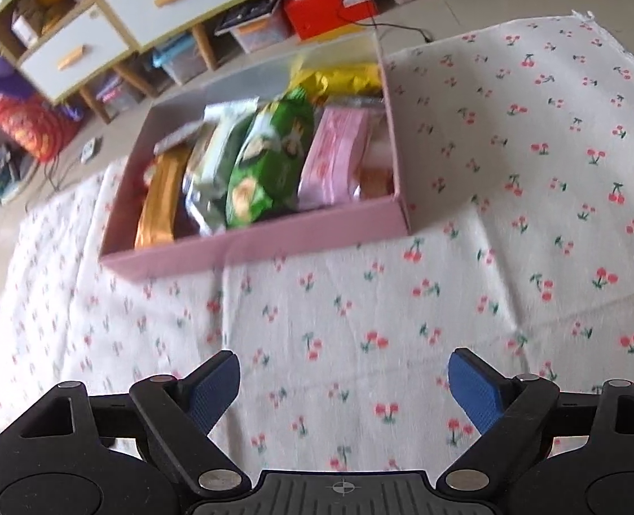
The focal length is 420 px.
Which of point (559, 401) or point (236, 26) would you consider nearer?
point (559, 401)

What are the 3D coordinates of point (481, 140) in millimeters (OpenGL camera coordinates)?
(124, 89, -294)

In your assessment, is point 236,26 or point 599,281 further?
point 236,26

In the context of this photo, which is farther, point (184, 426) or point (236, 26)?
point (236, 26)

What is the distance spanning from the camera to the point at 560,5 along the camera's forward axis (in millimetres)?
772

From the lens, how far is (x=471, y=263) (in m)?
0.253

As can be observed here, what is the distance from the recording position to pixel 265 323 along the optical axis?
0.289 m

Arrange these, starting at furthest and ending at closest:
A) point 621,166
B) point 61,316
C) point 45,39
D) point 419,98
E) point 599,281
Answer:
point 45,39 > point 61,316 > point 419,98 > point 621,166 > point 599,281

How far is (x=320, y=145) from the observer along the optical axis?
276 millimetres

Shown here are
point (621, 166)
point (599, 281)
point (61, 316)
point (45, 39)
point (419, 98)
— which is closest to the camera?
point (599, 281)

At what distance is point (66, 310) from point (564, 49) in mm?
549

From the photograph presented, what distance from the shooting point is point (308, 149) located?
30.4 centimetres

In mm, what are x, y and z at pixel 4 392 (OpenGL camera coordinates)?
(-370, -157, -376)

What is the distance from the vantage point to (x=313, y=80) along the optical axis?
0.330 m

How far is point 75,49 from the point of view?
0.971 m

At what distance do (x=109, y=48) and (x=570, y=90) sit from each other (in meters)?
1.172

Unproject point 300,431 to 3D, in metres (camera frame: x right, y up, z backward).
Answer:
(-0.011, -0.106, -0.243)

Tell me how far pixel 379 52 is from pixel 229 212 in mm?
180

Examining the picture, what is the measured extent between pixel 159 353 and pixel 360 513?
0.957ft

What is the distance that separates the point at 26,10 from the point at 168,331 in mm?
1247

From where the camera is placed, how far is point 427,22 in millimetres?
890

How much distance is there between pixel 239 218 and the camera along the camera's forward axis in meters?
0.287

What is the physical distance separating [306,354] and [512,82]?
27.7 centimetres
